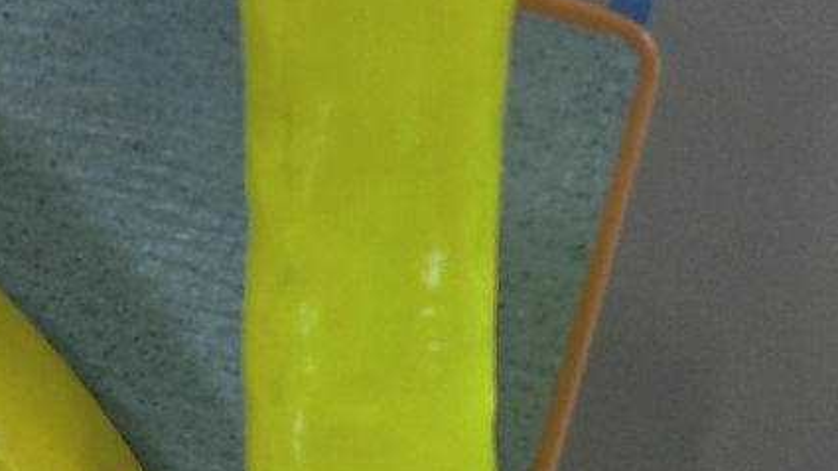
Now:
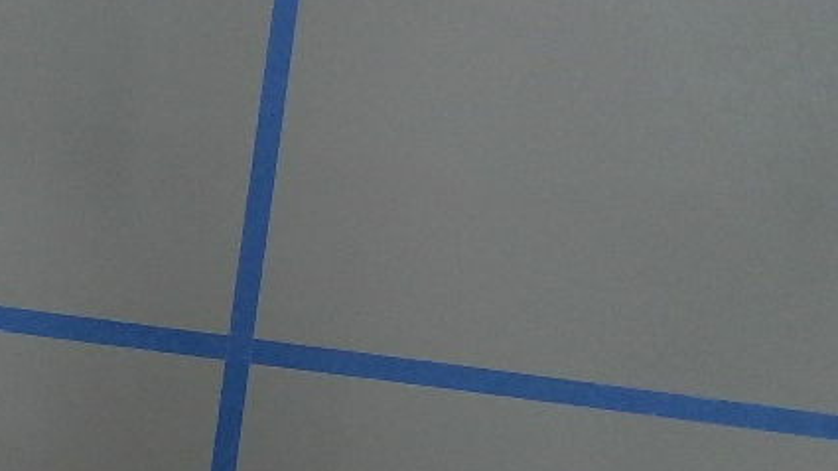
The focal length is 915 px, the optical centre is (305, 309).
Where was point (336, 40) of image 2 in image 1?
out of view
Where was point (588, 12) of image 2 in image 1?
out of view
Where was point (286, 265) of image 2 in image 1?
out of view
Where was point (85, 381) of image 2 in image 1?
out of view
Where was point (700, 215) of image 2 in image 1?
out of view
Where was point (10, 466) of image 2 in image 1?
out of view
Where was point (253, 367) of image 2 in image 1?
out of view
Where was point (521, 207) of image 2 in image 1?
out of view
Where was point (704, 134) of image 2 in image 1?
out of view
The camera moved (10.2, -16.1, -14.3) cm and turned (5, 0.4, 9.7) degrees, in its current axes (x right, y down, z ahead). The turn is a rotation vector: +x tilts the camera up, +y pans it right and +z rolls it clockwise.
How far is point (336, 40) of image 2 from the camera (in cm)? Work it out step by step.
In image 1: out of view, so can't triangulate
Depth ≈ 37.4 cm
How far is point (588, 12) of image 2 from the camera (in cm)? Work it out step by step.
In image 1: out of view, so can't triangulate
Depth ≈ 37.6 cm
